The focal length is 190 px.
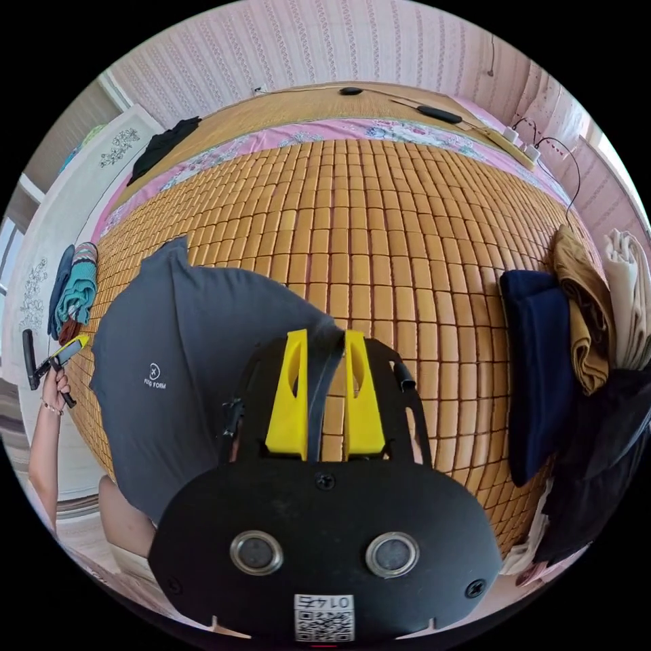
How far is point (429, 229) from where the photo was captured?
196 mm

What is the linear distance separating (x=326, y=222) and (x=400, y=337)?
16.3 cm

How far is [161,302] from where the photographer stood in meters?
0.220

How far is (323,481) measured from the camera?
0.046m

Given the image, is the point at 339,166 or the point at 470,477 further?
the point at 339,166

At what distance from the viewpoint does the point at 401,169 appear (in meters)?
0.225

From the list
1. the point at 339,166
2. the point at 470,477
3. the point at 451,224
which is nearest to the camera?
the point at 470,477

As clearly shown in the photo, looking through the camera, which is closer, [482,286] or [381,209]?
[482,286]

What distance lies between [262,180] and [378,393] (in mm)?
360

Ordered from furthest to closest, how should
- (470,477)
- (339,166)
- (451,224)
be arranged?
(339,166) > (451,224) > (470,477)

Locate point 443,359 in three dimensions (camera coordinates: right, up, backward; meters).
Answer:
(0.115, -0.026, -0.166)

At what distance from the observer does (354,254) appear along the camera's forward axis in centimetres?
20.1

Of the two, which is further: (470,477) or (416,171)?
(416,171)

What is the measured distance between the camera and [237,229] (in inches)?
9.22

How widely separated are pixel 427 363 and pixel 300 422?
0.485 ft

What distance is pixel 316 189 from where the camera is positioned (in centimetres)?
23.1

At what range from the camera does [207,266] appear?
0.225 m

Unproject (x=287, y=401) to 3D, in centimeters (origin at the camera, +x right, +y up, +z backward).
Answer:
(-1.6, -2.8, -7.3)

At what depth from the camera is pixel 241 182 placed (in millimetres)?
261

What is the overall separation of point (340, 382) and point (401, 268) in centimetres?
13.5

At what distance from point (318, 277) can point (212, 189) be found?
1.046 ft

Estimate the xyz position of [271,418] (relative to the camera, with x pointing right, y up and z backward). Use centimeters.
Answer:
(-2.1, -3.3, -6.7)

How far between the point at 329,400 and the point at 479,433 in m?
0.164
